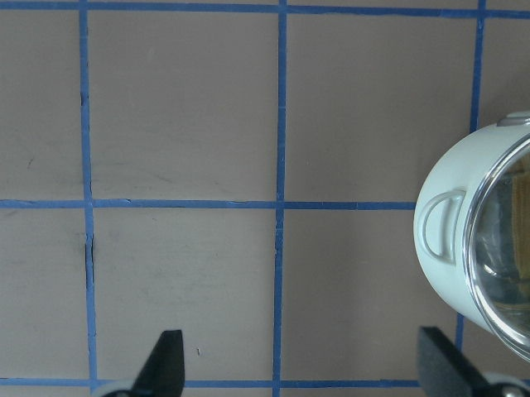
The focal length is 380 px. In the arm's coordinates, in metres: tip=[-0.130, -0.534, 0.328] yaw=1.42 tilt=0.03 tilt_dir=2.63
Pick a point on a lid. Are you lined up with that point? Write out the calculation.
Lid: pixel (498, 225)
Spot straight below the gripper: (274, 224)
Error right in the picture ~ 0.267 m
Error up in the picture ~ -0.001 m
Picture right, in the arm's axes = (cos(yaw), sin(yaw)) = (cos(1.42), sin(1.42)) = (0.150, 0.989)
Picture up, in the arm's axes = (-sin(yaw), cos(yaw)) = (-0.989, 0.150)
Move = error right * picture right + error up * picture up = 0.267 * (0.150, 0.989) + (-0.001) * (-0.989, 0.150) = (0.041, 0.264) m
New position = tip + move = (-0.130, -0.534) + (0.041, 0.264) = (-0.089, -0.270) m
Distance to move = sqrt(0.041**2 + 0.264**2) = 0.267 m
Lined up (within 0.02 m)? 0.267 >= 0.02, so no
